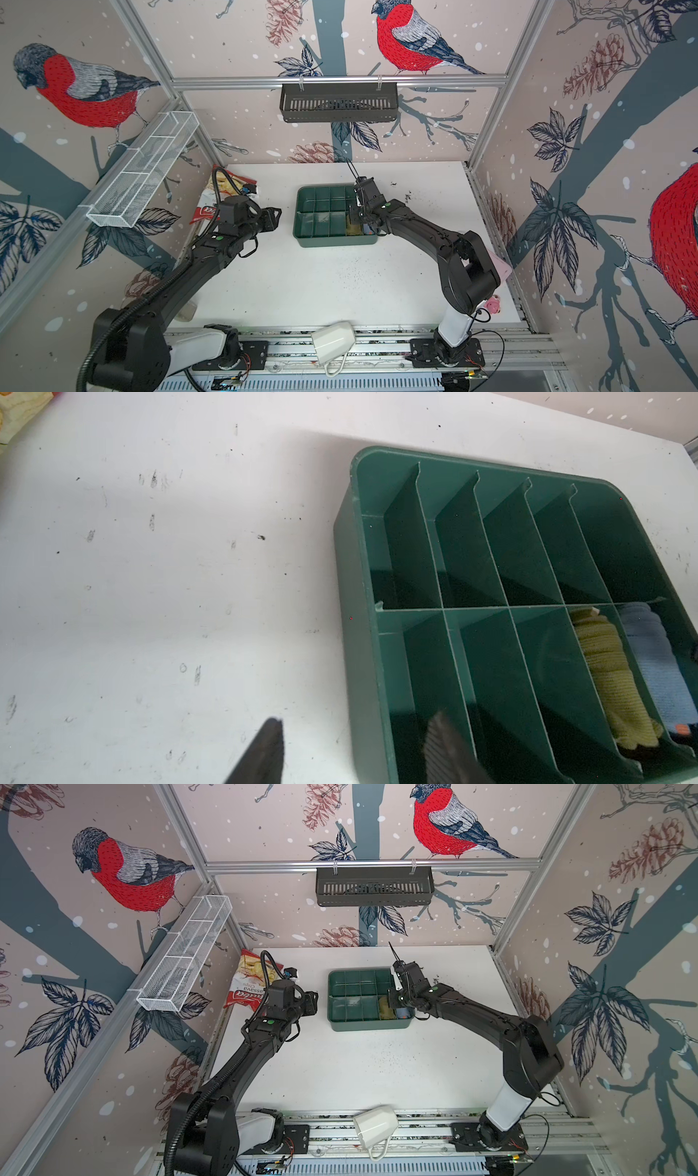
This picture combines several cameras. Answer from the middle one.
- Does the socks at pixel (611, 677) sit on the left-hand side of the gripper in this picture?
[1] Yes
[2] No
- [2] No
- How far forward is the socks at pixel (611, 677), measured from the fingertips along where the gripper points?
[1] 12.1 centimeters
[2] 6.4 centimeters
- [1] 12.1 centimeters
